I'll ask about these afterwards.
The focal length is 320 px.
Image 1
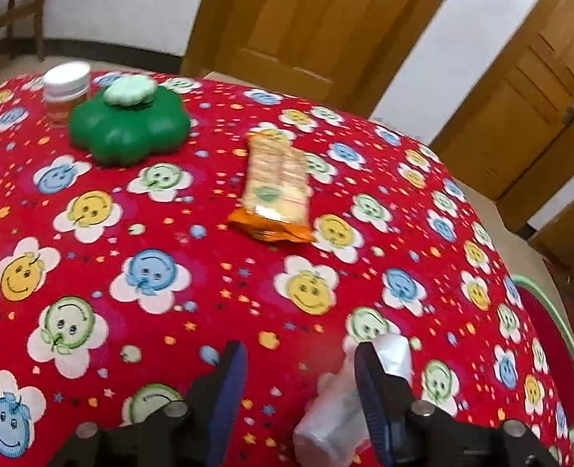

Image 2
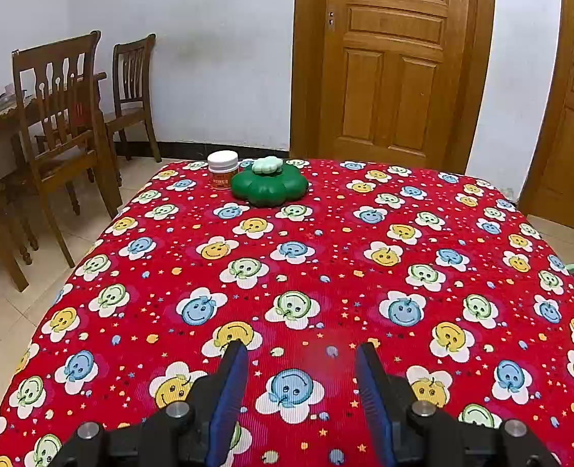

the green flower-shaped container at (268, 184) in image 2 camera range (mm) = 369
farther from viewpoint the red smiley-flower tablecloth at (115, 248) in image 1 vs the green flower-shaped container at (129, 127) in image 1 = green flower-shaped container
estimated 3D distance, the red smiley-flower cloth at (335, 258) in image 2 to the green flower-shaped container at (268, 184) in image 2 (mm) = 134
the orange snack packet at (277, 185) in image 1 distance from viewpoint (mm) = 191
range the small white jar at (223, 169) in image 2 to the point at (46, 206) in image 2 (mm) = 1056
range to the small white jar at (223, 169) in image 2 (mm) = 396
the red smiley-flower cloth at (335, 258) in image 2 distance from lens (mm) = 285
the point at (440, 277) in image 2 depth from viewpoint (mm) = 259
